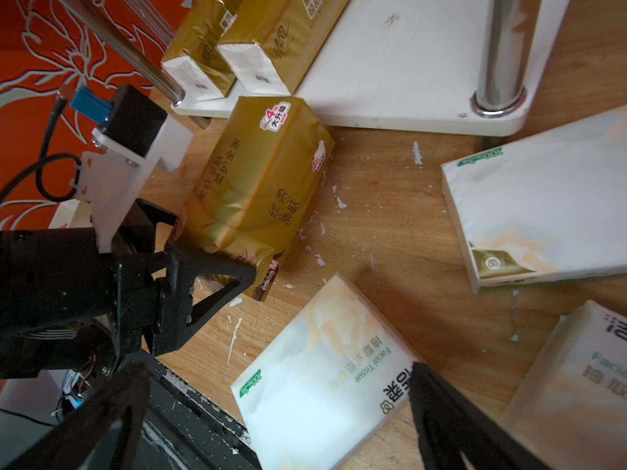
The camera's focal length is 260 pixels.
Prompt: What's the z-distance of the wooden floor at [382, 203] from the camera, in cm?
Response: 28.3 cm

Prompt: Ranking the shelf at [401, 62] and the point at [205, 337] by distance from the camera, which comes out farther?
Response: the point at [205, 337]

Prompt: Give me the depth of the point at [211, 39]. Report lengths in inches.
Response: 13.0 in

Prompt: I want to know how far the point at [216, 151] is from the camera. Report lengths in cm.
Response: 22.5 cm

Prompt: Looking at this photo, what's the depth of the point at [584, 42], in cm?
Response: 25.5 cm

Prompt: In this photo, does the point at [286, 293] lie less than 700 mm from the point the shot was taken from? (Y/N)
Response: Y

